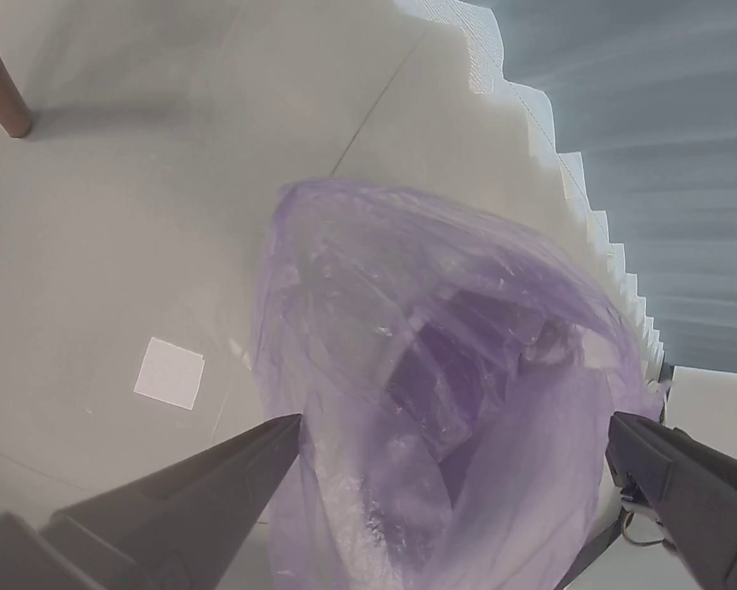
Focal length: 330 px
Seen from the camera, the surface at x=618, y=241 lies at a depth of 0.75 metres.
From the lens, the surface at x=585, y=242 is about 0.72 metres away.
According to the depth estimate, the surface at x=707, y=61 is 0.24 metres from the camera.
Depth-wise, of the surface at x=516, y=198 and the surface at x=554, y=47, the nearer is the surface at x=554, y=47.
